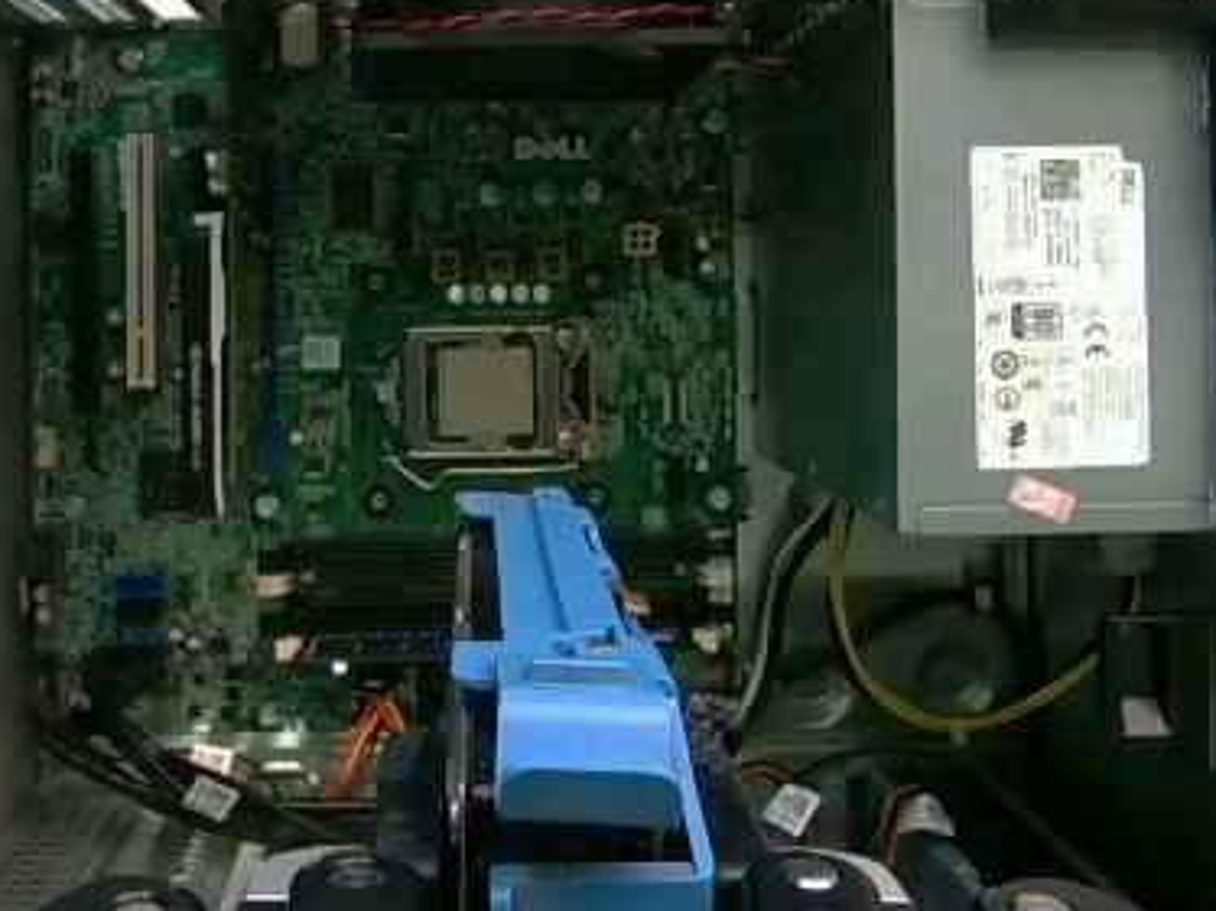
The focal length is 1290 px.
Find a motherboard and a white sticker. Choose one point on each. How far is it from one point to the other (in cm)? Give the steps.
Motherboard: at (333, 310), depth: about 44.5 cm
White sticker: at (1061, 369), depth: about 30.9 cm
Difference in the image plane: about 19.2 cm
Depth difference = 44.5 - 30.9 = 13.6 cm
Distance = sqrt(difference in the image plane^2 + depth difference^2) = sqrt(19.2^2 + 13.6^2) = 23.5 cm
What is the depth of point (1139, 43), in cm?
31.1
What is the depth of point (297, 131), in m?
0.45
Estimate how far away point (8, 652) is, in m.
0.41
